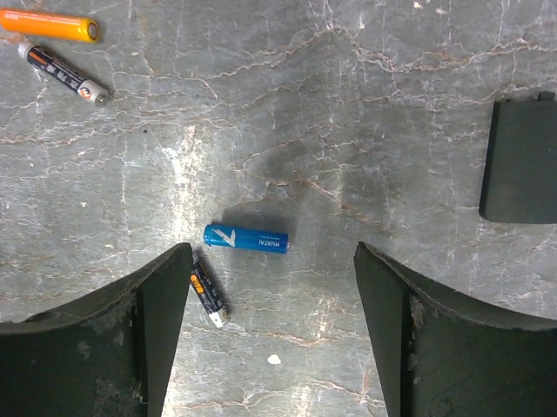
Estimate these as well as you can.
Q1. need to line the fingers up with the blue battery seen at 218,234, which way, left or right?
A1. left

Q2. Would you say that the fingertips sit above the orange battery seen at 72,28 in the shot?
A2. Nope

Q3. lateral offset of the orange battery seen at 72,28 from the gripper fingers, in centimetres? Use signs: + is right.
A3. -9.0

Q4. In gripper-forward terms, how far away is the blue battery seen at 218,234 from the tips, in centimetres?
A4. 1.9

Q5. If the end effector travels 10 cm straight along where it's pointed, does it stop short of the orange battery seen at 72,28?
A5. Nope

